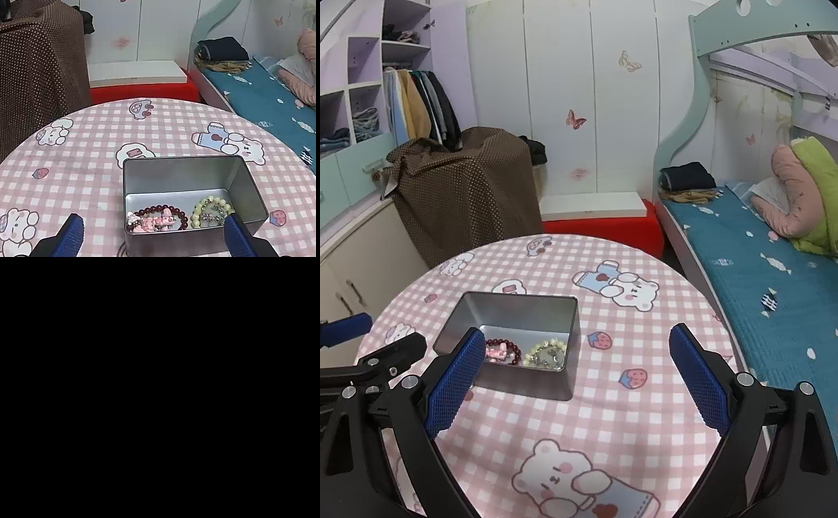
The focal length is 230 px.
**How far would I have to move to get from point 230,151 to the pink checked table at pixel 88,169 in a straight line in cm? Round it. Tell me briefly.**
About 24 centimeters, straight-line.

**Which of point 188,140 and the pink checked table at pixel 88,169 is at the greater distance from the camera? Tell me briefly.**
Looks like point 188,140.

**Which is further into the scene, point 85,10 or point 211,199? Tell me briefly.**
Point 85,10 is farther.

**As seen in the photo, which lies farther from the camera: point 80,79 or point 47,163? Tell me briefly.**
The more distant is point 80,79.

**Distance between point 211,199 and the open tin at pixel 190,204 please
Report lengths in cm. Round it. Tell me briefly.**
Straight line: 3 centimeters.

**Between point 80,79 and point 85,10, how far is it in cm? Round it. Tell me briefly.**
The distance is about 58 centimeters.

